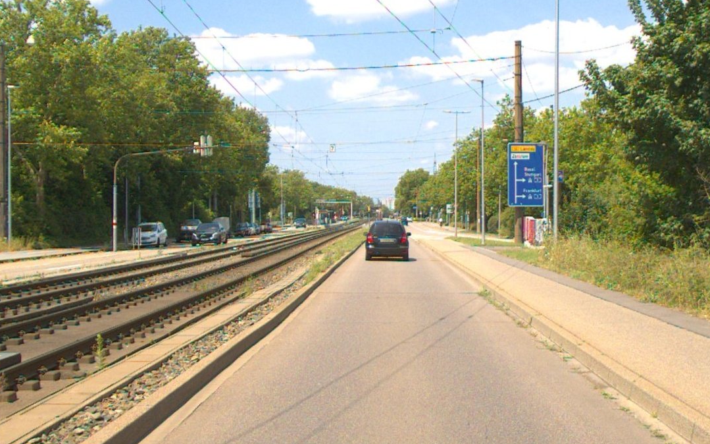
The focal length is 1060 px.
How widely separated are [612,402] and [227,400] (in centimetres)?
343

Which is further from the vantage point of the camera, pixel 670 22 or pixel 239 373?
pixel 670 22

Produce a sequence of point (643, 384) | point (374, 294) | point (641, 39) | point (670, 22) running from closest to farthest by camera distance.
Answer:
point (643, 384)
point (670, 22)
point (641, 39)
point (374, 294)

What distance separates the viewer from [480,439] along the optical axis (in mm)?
7758

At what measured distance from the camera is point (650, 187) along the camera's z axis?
23355mm

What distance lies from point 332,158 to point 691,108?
42152 mm

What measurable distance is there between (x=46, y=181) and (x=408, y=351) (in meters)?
63.4

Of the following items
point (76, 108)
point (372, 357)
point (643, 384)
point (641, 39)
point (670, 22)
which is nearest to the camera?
point (643, 384)

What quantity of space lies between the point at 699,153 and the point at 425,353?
788cm

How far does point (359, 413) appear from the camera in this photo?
8774 millimetres

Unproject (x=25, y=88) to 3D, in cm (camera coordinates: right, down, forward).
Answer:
(-2123, -821, 6998)

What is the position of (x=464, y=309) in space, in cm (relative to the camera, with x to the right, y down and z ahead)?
(198, 152, 1919)

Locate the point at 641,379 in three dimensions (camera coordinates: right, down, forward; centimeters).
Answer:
(262, 138, 958)

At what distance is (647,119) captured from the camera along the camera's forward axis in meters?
18.8

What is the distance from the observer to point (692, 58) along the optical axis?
18.8 meters

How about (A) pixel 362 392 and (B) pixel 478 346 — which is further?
(B) pixel 478 346

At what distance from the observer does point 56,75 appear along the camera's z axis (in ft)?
212

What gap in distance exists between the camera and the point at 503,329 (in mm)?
15701

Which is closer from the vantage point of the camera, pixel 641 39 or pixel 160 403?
pixel 160 403

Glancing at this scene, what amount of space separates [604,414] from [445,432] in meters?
1.56

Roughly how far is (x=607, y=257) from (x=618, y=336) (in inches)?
438

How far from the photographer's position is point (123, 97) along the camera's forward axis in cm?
7515

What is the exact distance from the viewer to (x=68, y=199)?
72699mm
